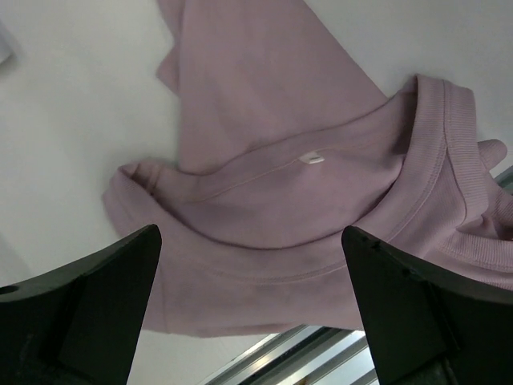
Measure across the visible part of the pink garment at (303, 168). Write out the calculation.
True size ≈ 27.6 cm
Opposite edges: (120, 168), (490, 168)
Size in the image = 490 − 120 = 370 px
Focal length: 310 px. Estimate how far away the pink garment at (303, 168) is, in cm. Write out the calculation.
Distance = focal length × true size ÷ size in the image = 310 × 27.6 ÷ 370 = 23.1 cm
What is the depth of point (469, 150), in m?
0.216
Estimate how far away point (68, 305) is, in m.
0.077
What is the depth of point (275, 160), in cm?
22.7
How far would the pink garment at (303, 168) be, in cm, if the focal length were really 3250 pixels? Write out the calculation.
Distance = focal length × true size ÷ size in the image = 3250 × 27.6 ÷ 370 = 242.4 cm
